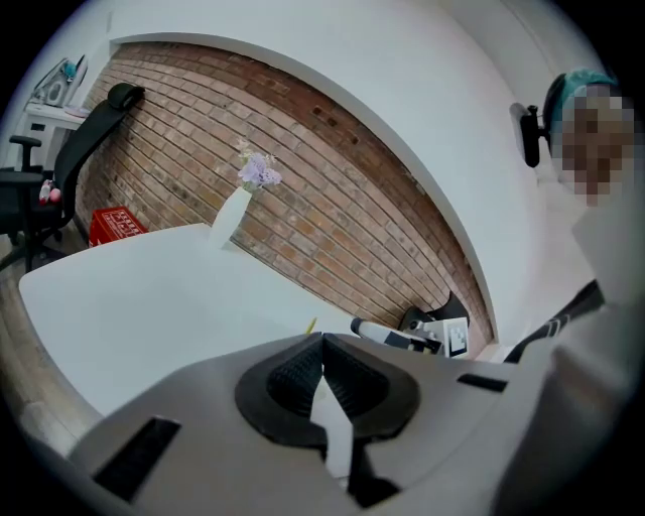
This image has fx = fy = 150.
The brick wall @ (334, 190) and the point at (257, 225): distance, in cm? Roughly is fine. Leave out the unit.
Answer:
33
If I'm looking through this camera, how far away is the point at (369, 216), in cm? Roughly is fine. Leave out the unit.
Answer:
62
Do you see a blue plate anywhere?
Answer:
no
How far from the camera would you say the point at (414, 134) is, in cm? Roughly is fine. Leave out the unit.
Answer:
41
